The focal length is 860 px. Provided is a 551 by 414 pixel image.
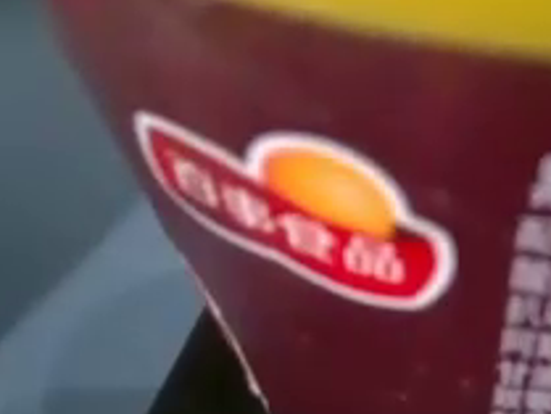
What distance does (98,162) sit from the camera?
1.033 feet

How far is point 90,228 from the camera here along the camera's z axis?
0.296m

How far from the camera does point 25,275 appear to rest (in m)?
0.286

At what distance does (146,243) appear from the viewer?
0.960ft

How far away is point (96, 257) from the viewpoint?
11.40 inches

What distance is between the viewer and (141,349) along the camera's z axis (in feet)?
0.878

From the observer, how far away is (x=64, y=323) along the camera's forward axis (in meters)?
0.274

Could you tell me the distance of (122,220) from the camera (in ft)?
0.980

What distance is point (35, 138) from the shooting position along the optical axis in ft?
1.061
